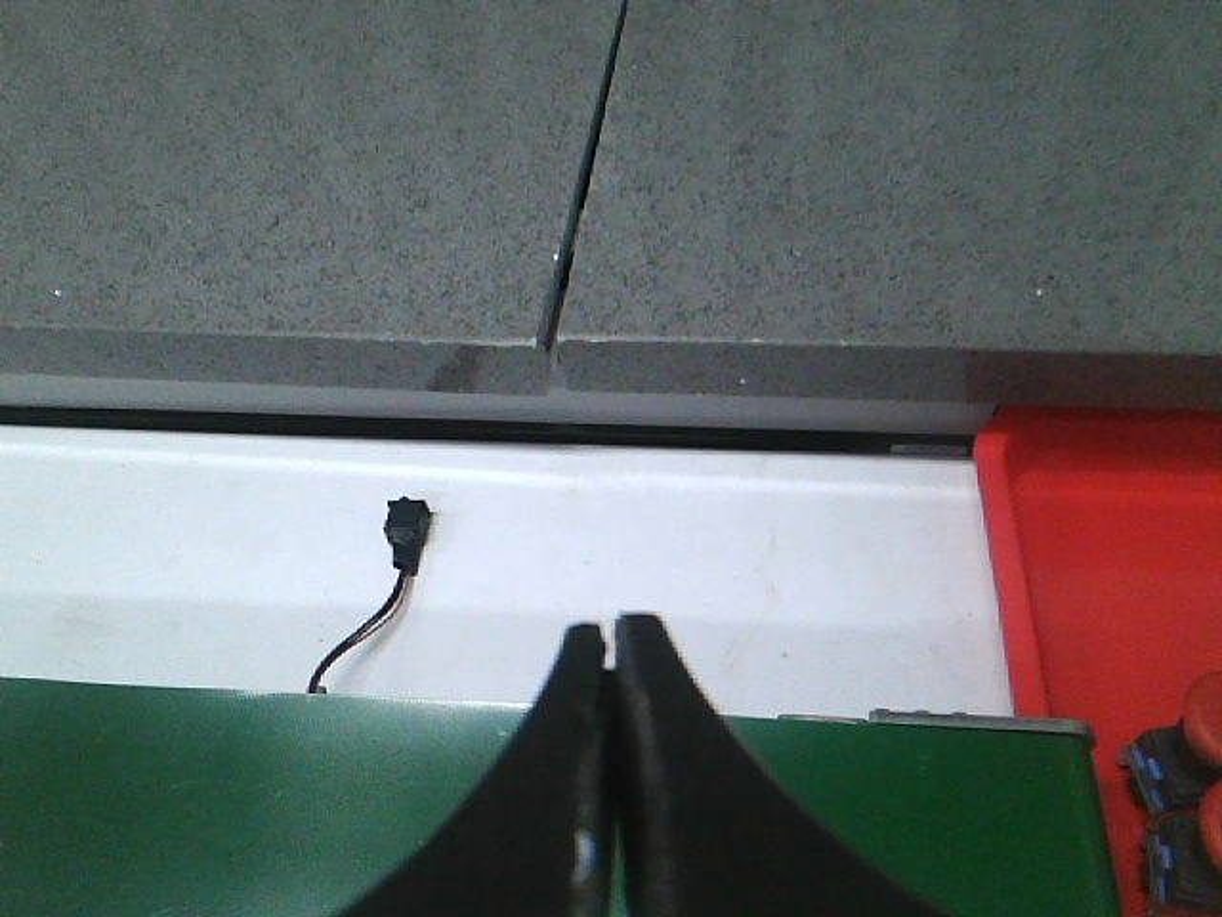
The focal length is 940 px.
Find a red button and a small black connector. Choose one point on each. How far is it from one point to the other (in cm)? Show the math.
Red button: at (1203, 705), depth ~ 33.1 cm
Small black connector: at (409, 516), depth ~ 49.3 cm
Offset in the image plane ~ 31.6 cm
Depth offset = 49.3 - 33.1 = 16.2 cm
Distance = sqrt(offset in the image plane**2 + depth offset**2) = sqrt(31.6**2 + 16.2**2) = 35.5 cm
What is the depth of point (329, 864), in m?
0.34
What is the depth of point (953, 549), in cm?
46.4
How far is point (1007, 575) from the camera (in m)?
0.42
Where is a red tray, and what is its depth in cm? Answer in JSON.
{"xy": [1100, 501], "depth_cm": 47.1}
